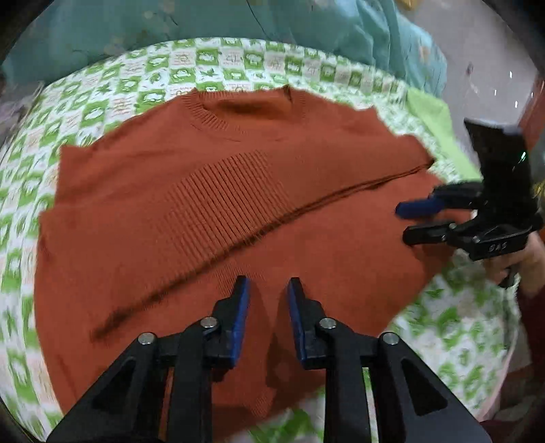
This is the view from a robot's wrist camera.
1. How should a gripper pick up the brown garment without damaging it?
Pinch the cloth gently and lift slowly.
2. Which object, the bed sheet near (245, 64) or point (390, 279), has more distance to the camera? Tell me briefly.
The bed sheet near (245, 64) is farther.
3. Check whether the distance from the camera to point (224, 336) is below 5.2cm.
nope
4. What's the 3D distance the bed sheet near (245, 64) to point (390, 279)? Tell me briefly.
Straight line: 36.3cm.
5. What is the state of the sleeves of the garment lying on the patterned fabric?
One sleeve is laid across the front of the garment.
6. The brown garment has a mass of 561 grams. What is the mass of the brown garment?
561 grams.
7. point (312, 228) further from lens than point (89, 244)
yep
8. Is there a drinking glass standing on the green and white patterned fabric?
No, there is not.
